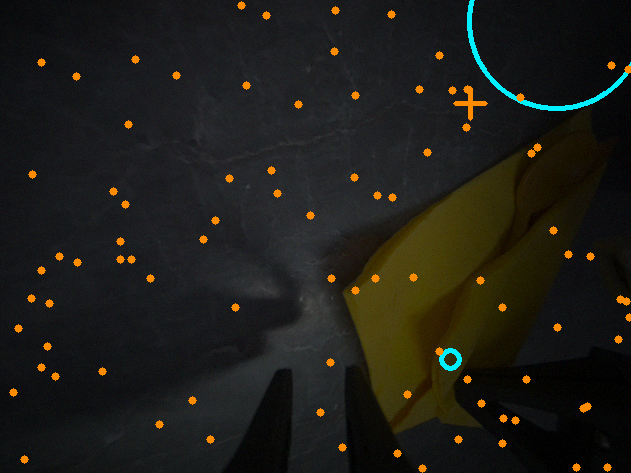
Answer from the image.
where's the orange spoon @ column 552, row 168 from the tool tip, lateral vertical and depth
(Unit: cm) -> 13 cm to the right, 5 cm up and 8 cm forward
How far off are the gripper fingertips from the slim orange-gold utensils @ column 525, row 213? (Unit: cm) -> 14 cm
